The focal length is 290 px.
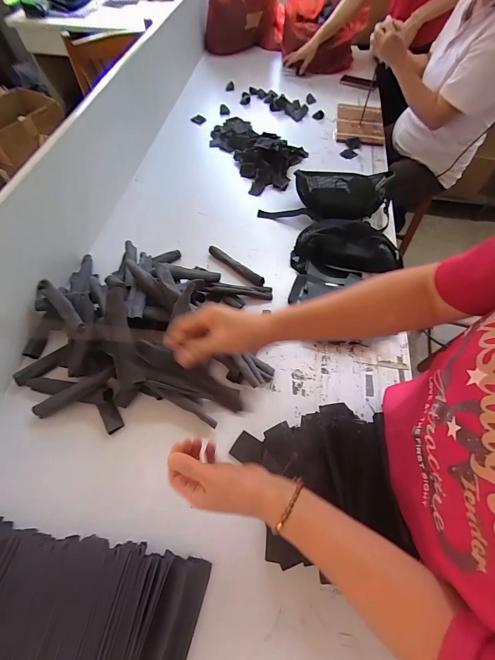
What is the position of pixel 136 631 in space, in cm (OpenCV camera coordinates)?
(-16.1, 43.7, 42.5)

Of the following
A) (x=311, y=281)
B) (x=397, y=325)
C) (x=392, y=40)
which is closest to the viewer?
(x=397, y=325)

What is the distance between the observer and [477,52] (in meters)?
0.810

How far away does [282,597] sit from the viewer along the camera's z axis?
1.555 feet

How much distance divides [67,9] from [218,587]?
2670 millimetres

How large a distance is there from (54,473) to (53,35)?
231.7 centimetres

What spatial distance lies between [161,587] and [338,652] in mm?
285

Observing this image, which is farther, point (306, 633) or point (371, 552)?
point (306, 633)

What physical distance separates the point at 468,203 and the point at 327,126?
4.210ft

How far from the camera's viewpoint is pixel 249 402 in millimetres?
619

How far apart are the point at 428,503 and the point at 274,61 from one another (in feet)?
6.542

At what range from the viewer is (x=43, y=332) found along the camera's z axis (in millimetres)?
677

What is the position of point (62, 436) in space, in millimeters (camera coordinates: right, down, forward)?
(-375, 216, 594)

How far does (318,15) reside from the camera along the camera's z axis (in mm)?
1318

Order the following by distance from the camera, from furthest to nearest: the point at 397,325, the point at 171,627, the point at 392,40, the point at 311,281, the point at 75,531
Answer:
the point at 392,40, the point at 311,281, the point at 75,531, the point at 171,627, the point at 397,325

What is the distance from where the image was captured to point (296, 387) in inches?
25.43

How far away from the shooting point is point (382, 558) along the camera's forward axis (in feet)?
0.979

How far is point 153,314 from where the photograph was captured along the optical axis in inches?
24.06

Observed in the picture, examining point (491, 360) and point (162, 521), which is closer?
point (491, 360)

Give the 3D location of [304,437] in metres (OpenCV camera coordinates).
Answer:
(0.102, 0.191, 0.521)

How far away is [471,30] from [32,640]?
1.660 meters

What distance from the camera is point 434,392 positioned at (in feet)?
1.122

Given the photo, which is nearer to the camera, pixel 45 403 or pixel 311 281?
pixel 45 403
